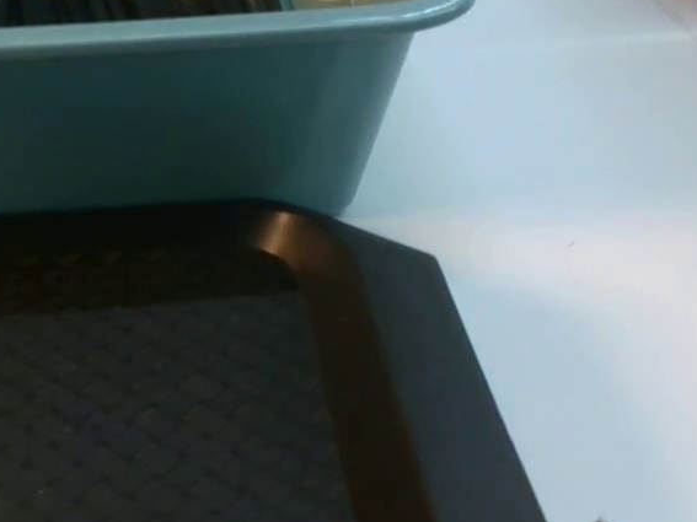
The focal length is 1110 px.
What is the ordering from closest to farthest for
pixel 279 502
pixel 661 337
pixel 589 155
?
pixel 279 502
pixel 661 337
pixel 589 155

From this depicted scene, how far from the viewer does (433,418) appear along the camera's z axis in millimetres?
317

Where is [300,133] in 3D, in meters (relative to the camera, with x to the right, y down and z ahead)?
(-0.017, -0.045, 0.396)

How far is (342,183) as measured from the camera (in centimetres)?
42.2

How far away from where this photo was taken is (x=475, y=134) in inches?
19.85

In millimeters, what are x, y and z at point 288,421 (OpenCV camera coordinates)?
(-18, 49, 336)

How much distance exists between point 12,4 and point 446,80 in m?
0.213

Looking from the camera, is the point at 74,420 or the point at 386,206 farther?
the point at 386,206

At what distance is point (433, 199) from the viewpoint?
458 mm

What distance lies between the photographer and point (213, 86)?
14.60 inches

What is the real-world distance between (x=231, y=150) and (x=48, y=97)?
0.069 metres

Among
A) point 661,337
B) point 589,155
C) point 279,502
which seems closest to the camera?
point 279,502

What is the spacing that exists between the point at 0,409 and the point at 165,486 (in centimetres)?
6.1

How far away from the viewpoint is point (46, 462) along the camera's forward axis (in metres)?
0.313

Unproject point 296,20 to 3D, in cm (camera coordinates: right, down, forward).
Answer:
(-1.7, -7.6, 36.0)

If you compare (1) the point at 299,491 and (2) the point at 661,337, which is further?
(2) the point at 661,337

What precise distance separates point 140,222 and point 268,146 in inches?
2.15

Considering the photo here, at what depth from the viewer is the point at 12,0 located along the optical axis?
54.1cm

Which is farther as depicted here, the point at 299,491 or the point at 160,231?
the point at 160,231

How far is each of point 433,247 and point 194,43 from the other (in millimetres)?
128

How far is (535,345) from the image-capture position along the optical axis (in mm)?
384

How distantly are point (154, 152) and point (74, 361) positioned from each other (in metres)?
0.085

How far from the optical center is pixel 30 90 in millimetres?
358
